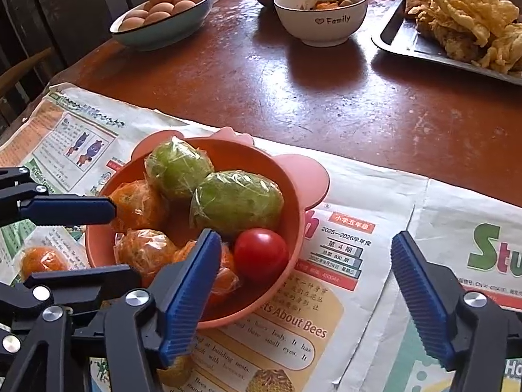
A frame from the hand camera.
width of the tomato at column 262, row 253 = 3 cm.
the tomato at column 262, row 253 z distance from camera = 15 cm.
